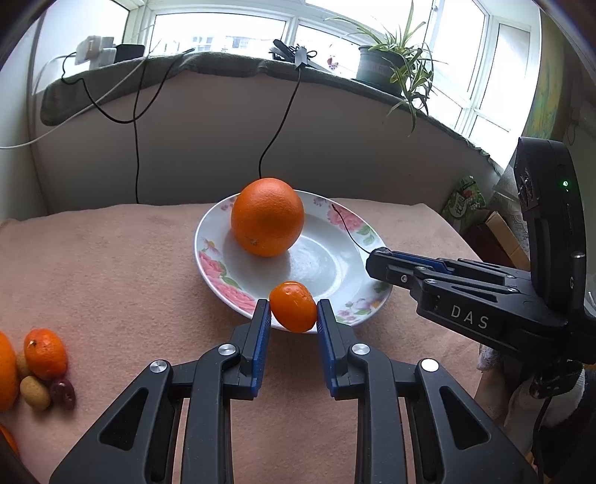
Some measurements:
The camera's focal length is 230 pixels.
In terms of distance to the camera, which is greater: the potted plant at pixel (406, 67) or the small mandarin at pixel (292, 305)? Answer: It would be the potted plant.
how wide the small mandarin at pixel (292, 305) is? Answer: I'd put it at 22 mm.
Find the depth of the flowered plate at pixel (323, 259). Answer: Close to 230 mm.
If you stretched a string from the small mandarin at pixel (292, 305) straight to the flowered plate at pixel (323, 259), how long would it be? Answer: It comes to 125 mm.
